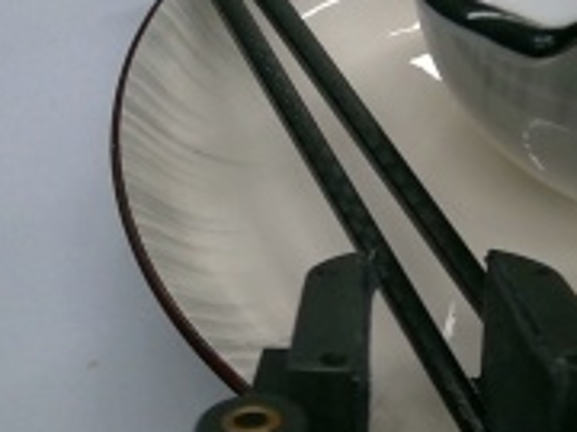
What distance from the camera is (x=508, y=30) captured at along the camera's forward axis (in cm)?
6.6

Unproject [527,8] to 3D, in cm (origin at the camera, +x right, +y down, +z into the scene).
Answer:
(2.3, -2.0, 6.7)

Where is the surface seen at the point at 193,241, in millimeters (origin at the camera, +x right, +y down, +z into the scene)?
(-18, 5, 141)

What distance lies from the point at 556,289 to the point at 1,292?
0.124 metres

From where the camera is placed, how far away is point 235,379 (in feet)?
0.340

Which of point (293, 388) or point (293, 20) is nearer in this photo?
point (293, 388)

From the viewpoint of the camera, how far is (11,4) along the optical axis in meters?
0.222

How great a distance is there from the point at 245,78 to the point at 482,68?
7.7 cm

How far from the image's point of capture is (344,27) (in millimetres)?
185

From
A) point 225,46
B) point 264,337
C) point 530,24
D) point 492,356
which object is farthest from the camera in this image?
point 225,46

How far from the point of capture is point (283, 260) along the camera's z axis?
14.8 cm

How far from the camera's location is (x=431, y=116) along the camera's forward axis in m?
0.171

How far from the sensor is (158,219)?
0.443 ft

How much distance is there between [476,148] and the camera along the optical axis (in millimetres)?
164

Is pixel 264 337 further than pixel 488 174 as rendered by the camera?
No

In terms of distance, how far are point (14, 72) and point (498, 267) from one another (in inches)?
6.28

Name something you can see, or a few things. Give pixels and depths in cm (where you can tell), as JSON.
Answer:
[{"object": "plate", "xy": [222, 209], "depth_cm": 15.3}, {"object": "chopsticks", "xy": [318, 142]}]

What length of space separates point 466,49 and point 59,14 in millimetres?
147
